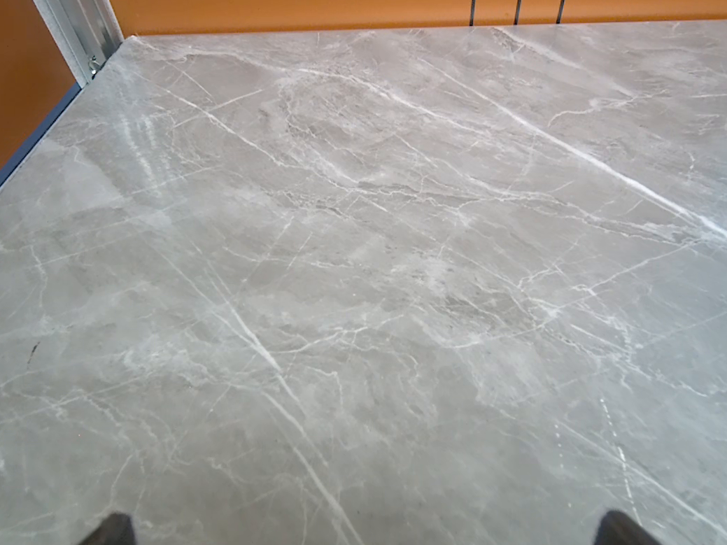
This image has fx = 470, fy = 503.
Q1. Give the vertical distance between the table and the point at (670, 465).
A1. around 0.0cm

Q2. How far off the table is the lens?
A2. around 16.6cm

